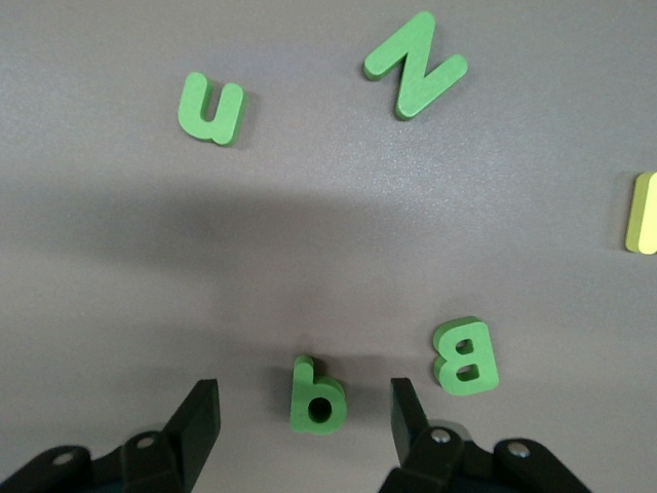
Input: What depth does the camera see point 205,120 at? Measure in centimeters.
Output: ~15.8 centimetres
Input: Point 20,426 is less than 40 centimetres from camera, true?
Output: yes
Input: Camera-to-point 310,244 range? Measure in centimeters.
Output: ~16.7 centimetres
